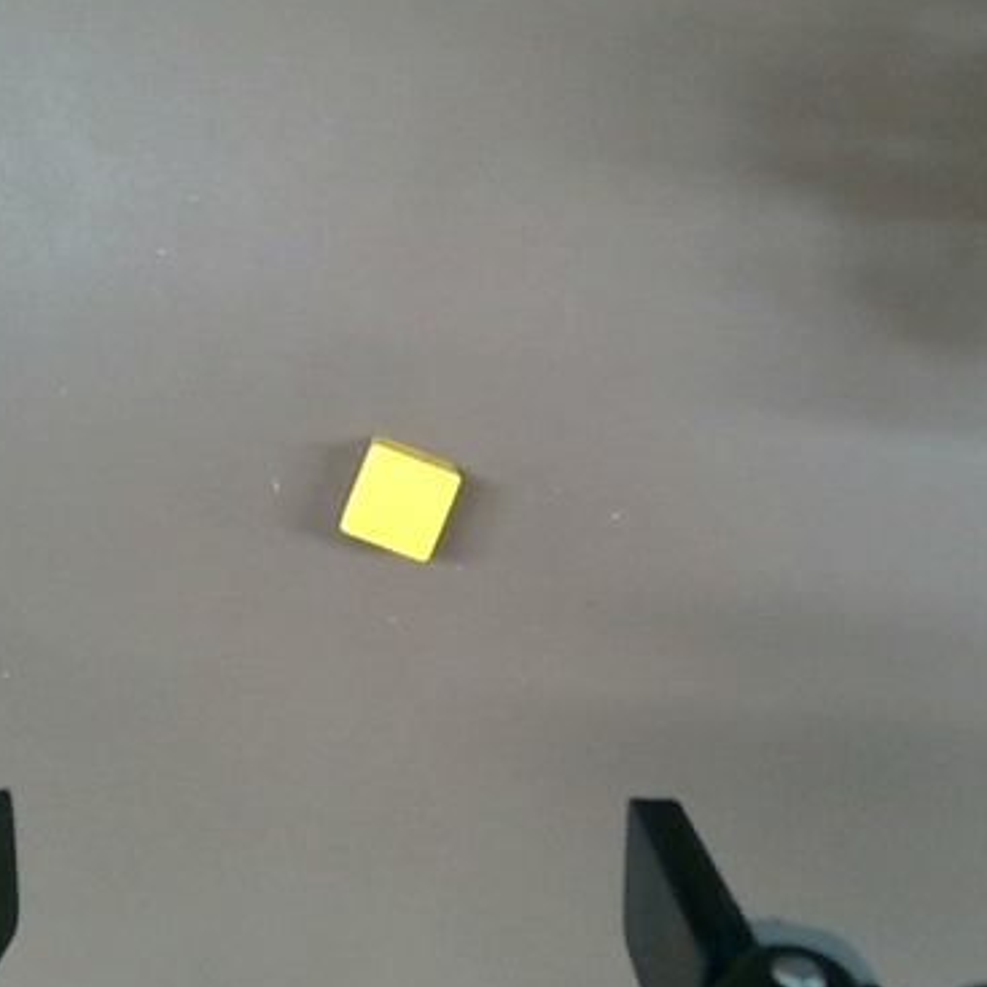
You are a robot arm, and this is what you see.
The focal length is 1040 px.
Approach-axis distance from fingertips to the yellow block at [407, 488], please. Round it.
38 centimeters
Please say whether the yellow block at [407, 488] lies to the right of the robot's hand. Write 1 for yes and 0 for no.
1
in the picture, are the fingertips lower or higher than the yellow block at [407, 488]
lower
